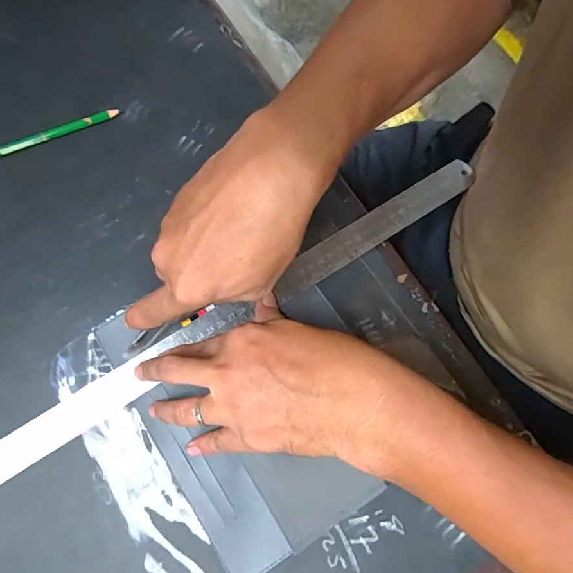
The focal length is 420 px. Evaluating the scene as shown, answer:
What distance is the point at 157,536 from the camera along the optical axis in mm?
292

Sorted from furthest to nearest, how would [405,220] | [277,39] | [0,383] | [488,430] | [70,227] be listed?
[277,39], [405,220], [70,227], [0,383], [488,430]

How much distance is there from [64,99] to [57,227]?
0.436ft

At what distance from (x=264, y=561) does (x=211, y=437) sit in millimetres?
96

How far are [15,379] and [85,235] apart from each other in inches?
5.06

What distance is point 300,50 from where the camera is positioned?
4.403 feet

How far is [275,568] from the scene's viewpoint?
0.296m

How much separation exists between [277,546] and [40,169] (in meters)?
0.366

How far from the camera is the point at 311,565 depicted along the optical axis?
0.300m

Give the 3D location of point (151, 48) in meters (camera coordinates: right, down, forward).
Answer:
(-0.134, -0.235, 0.394)

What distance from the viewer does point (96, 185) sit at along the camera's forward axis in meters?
0.356

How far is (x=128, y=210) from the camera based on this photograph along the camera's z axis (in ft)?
1.155

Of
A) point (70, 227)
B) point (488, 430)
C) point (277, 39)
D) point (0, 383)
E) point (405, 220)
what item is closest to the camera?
point (488, 430)

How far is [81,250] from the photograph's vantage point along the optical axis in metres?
0.339

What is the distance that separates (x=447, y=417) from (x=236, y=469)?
16.4 cm

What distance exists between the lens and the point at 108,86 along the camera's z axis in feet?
1.249

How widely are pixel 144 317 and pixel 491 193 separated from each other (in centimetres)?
27.7

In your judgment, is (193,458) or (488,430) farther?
(193,458)

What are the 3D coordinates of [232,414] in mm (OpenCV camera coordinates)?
(-34, 78, 254)

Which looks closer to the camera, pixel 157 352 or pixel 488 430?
pixel 488 430

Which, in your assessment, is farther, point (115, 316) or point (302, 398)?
point (115, 316)

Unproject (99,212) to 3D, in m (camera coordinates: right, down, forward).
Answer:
(-0.165, -0.065, 0.348)

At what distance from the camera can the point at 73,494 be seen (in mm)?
293
